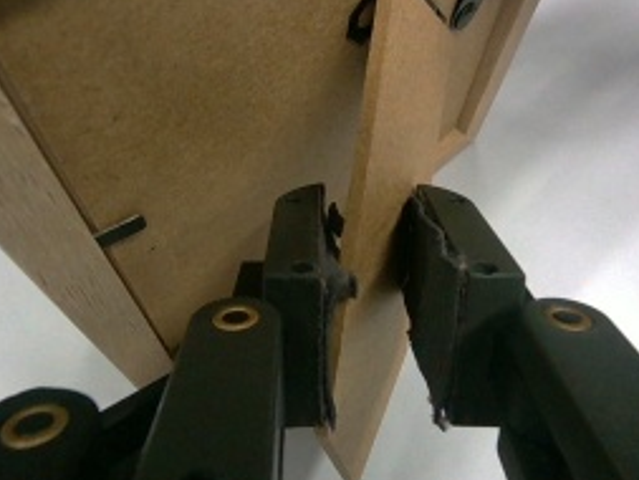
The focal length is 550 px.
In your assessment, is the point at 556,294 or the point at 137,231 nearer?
the point at 137,231

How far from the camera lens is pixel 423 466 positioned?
0.419ft

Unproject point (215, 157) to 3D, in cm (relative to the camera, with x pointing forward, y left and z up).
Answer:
(8.5, 1.6, 1.3)

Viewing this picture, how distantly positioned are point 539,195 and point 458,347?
10.9cm

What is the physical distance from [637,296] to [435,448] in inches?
2.82

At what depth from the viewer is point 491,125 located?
177mm

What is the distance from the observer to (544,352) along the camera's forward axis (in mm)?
59

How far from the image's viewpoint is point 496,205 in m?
0.162

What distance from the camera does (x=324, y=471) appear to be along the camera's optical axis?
0.416 ft

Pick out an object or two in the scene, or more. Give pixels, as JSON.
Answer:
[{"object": "thin fibreboard stand", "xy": [390, 165]}]

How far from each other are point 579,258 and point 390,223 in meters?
0.091

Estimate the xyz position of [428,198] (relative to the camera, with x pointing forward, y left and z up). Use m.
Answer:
(0.091, -0.018, 0.007)

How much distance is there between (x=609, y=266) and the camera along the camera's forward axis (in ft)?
0.507

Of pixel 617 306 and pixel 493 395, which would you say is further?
pixel 617 306

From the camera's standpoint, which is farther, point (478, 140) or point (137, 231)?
point (478, 140)

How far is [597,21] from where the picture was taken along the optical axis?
0.204 m

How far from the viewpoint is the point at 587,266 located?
6.07 inches
